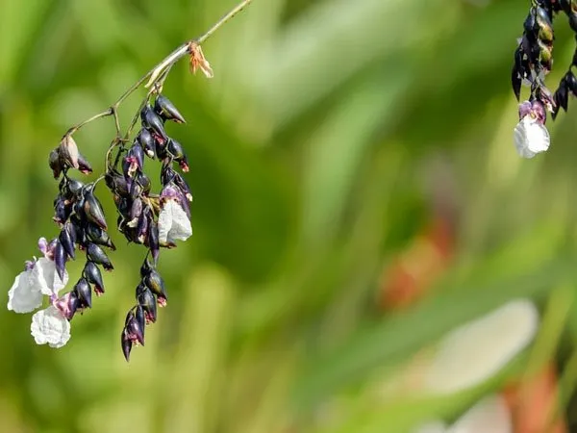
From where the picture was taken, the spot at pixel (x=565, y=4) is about 54.8cm away.
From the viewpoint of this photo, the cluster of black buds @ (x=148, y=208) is 52.2cm away.
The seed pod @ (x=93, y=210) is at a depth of 52.5cm.
